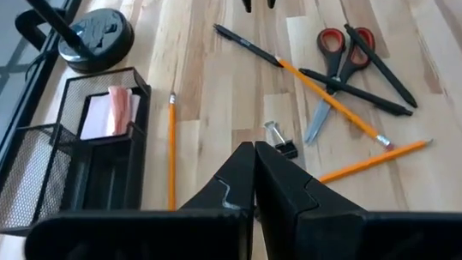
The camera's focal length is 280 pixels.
If the robot grabbed the orange pencil seen at column 173, row 96 when it meant to grab the scissors seen at column 356, row 62, did it err to the right or left?
(A) left
(B) right
=> A
If the picture were gradually cropped from its left side, which of the scissors seen at column 356, row 62 or the orange pencil seen at column 173, row 96 would survive longer?
(A) the orange pencil
(B) the scissors
=> B
